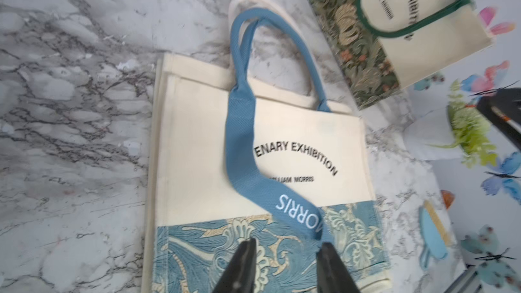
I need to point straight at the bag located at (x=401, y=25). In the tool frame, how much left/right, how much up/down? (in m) right: 0.214 metres and up: 0.066 metres
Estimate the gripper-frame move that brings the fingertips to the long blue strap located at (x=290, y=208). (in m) right: 0.009 metres, down: 0.129 metres and forward: 0.146 metres
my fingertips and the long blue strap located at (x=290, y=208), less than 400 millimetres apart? yes
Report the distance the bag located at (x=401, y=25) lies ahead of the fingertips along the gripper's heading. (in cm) 36.4 centimetres
